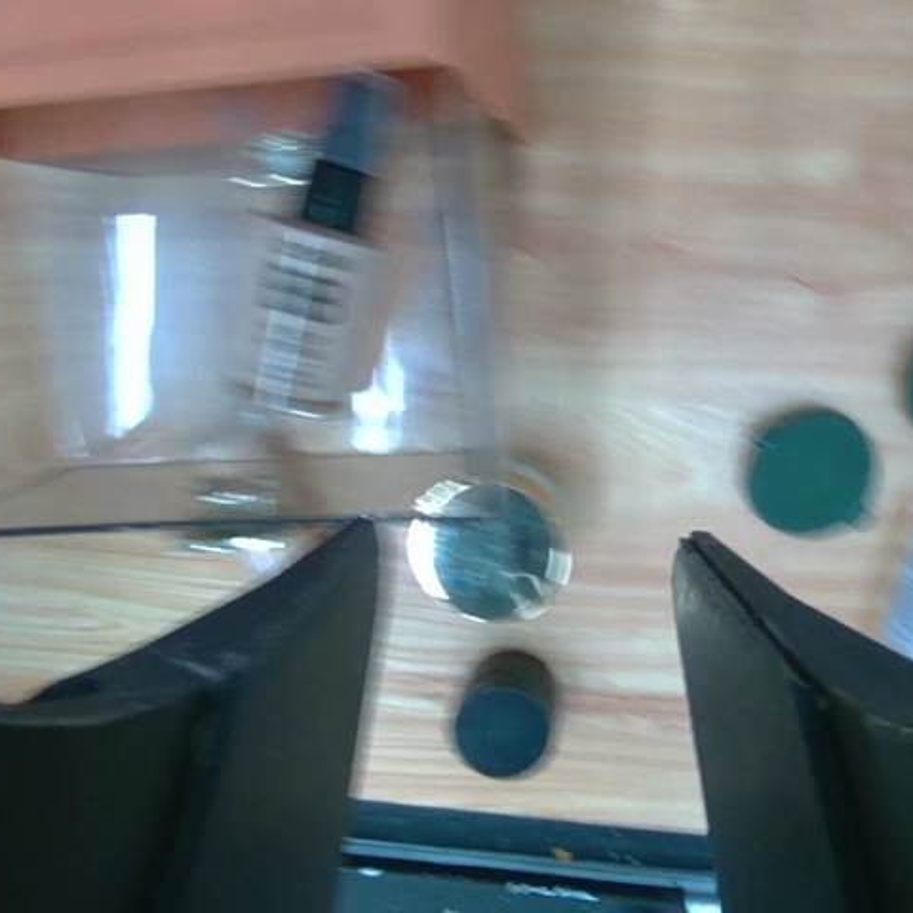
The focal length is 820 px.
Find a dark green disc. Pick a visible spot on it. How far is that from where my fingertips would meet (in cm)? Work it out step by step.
Where the fingertips would meet: pixel (530, 548), depth ~ 14.9 cm
Dark green disc: pixel (811, 451), depth ~ 32.6 cm
Ahead = object depth - fingertip depth = 32.6 - 14.9 = 17.7 cm
Right of the fingertips ~ 11.1 cm
Down from the fingertips ~ -1.7 cm
Total distance = sqrt(ahead**2 + right**2 + down**2) = sqrt(17.7**2 + 11.1**2 + (-1.7)**2) = 21.0 cm
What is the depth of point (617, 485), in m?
0.344
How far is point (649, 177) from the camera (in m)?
0.315
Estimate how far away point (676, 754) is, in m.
0.371
